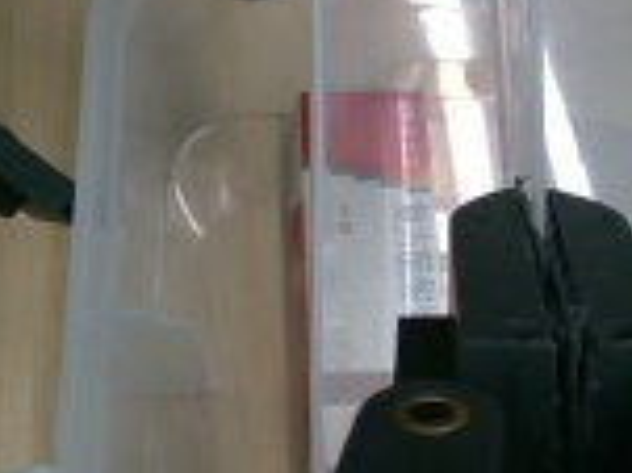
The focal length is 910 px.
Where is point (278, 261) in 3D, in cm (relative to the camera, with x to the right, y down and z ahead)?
(-1.1, 0.8, 29.8)

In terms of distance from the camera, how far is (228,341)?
290mm

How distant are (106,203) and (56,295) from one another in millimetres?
101

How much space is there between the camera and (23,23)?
32.0 centimetres

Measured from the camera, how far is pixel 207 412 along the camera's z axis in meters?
0.283

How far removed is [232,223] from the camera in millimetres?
301

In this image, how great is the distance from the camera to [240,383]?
287 mm

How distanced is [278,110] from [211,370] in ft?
0.295

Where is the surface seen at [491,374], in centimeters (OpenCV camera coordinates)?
(1.6, 1.3, 8.2)

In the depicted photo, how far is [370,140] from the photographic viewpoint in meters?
0.281

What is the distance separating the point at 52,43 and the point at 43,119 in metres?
0.028

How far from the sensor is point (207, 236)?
0.984ft

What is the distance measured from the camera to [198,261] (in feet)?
0.976

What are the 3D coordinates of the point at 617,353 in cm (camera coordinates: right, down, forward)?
(2.7, 1.0, 7.8)

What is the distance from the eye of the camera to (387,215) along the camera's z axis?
0.274 m
